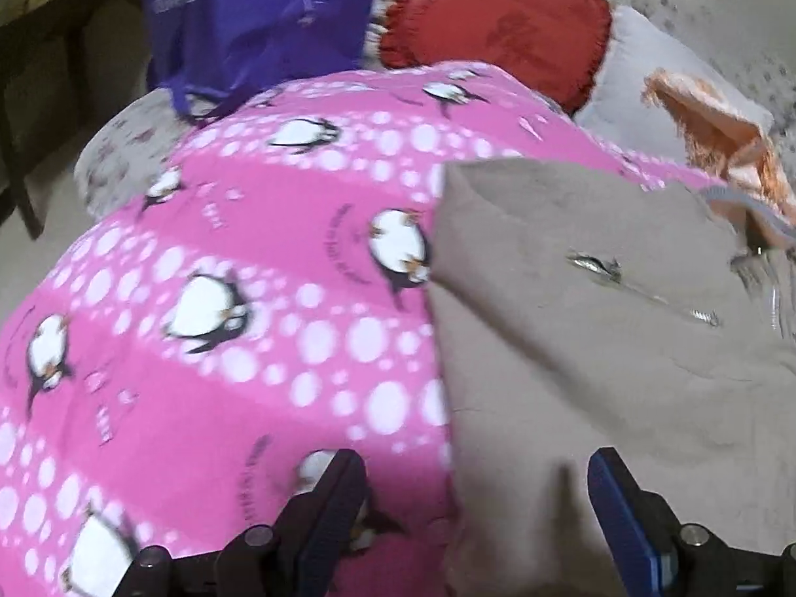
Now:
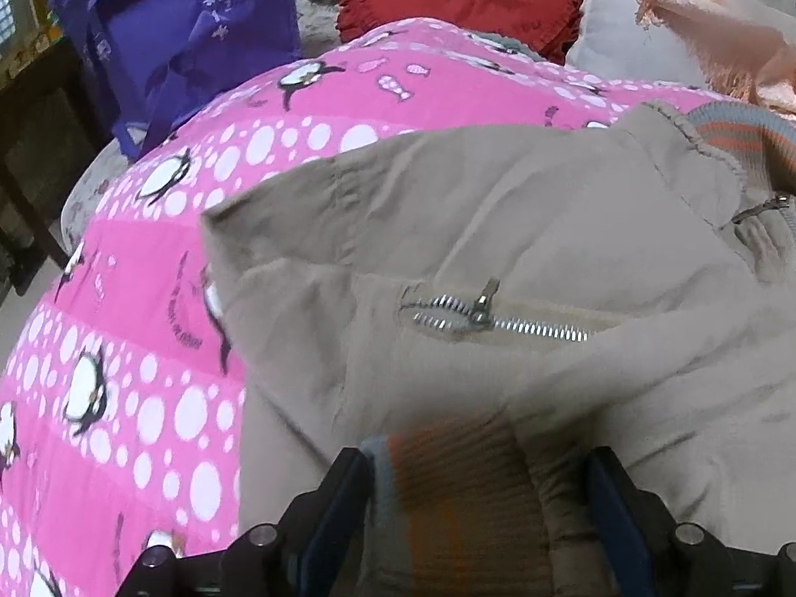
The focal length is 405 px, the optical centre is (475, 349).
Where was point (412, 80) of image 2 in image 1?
[540, 127]
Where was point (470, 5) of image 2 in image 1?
[506, 57]
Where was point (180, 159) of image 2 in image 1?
[318, 124]
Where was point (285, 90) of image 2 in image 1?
[438, 100]
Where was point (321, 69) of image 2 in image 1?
[464, 93]
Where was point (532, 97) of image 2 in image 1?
[609, 160]
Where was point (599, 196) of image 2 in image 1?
[674, 236]
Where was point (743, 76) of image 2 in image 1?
[718, 157]
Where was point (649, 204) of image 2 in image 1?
[697, 245]
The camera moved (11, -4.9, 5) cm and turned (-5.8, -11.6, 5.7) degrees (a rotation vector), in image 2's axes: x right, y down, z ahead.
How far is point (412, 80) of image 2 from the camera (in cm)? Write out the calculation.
Same point in image 1: (540, 127)
Lens distortion: too large to triangulate
Estimated depth ≈ 17.3 cm
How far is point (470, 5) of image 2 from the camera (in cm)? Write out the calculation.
Same point in image 1: (506, 57)
Lens distortion: too large to triangulate
Estimated depth ≈ 42.6 cm
